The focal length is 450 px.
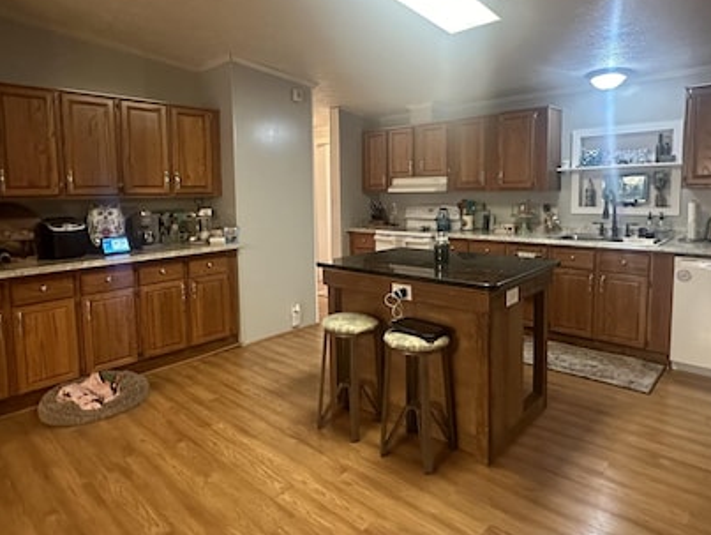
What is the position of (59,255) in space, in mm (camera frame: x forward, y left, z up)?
(3314, 2150, 107)

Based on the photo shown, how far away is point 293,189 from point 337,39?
166cm

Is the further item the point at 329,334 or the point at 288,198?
the point at 288,198

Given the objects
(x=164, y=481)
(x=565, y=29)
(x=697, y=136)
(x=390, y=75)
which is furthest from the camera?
(x=390, y=75)

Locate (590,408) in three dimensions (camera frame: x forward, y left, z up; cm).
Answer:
(301, -154, -91)

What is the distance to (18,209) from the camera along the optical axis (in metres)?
3.45

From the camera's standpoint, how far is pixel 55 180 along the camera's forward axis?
331 cm

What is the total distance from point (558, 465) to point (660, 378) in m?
1.62

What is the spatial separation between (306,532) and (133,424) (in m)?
1.51

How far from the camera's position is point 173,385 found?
3.53m

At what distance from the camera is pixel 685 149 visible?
363 centimetres

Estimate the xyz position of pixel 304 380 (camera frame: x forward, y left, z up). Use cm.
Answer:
(359, 39, -85)

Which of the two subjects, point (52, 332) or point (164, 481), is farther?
point (52, 332)

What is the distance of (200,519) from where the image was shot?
212 cm

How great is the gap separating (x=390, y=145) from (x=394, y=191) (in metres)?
0.59

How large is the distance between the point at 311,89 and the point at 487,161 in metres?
2.08

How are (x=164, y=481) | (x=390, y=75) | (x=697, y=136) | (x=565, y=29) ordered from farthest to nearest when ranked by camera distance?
(x=390, y=75), (x=697, y=136), (x=565, y=29), (x=164, y=481)

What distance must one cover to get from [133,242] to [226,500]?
8.48 feet

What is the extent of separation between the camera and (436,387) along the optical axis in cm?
264

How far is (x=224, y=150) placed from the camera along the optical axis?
4.18 metres

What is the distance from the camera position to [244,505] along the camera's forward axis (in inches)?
86.9

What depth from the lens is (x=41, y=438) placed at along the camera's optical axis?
2807 mm

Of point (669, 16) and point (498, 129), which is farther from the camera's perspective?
point (498, 129)
